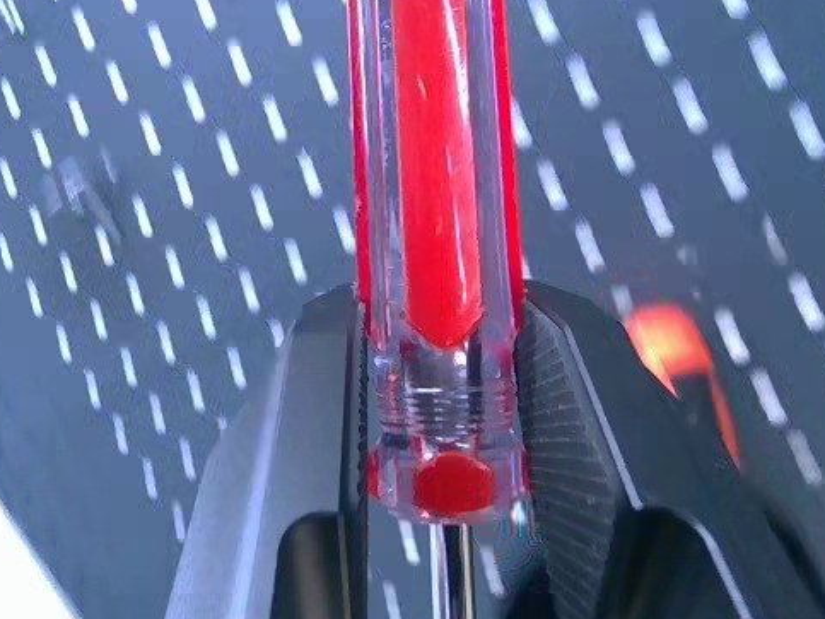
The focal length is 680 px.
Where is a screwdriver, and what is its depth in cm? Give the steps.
Position in the image: (436, 176)
Endpoints: (358, 274), (522, 265)
Apparent size = √((522 - 358)² + (274 - 265)²) = 164 px
Actual size ≈ 2.3 cm
Depth = focal length × actual size / apparent size = 680 × 2.3 / 164 = 9.5 cm
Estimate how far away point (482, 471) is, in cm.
8.6
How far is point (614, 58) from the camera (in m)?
0.180
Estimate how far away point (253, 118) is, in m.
0.205
